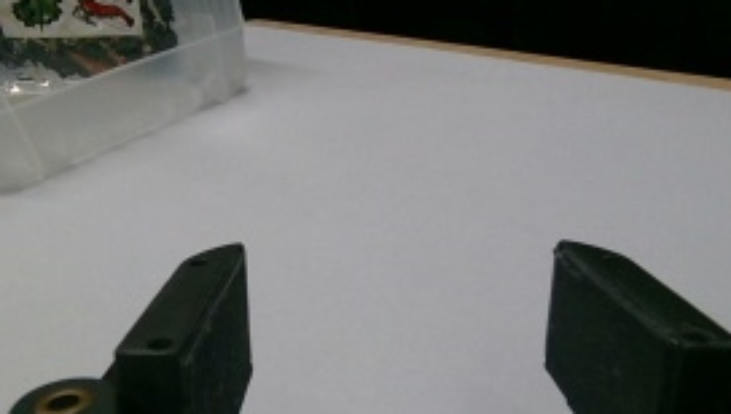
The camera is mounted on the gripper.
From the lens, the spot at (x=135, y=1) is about 42.8 cm away.
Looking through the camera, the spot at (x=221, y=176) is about 35.2 cm away.
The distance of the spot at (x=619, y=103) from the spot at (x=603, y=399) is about 33.9 cm.
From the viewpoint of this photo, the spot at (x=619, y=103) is 38.3 cm away.
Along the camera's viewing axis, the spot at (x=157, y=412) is 6.8 cm out.
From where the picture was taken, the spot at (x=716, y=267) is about 23.4 cm away.
